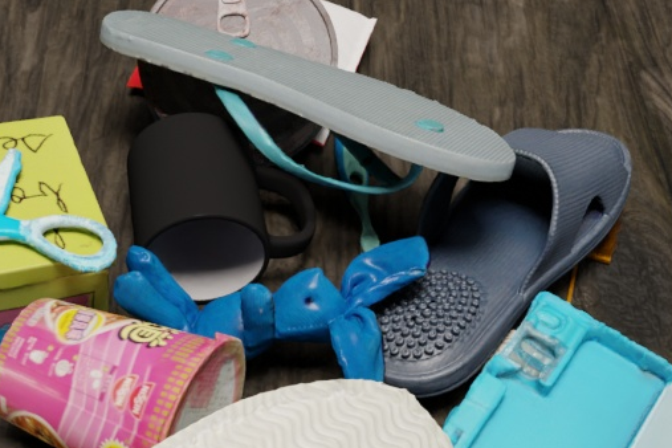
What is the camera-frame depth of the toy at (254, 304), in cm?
67.7
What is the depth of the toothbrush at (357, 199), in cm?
80.9
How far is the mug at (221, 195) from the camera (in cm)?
73.8
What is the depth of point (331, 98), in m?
0.711
